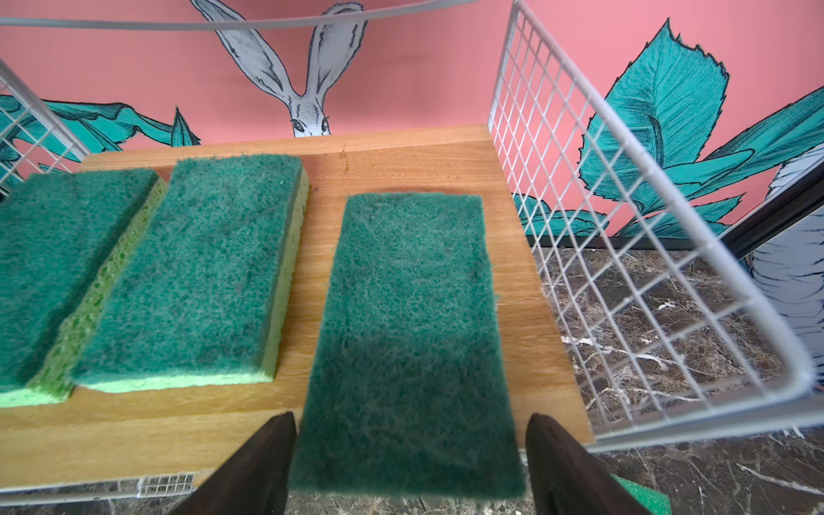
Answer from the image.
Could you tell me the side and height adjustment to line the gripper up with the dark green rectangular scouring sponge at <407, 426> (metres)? Right: 0.001 metres and up: 0.003 metres.
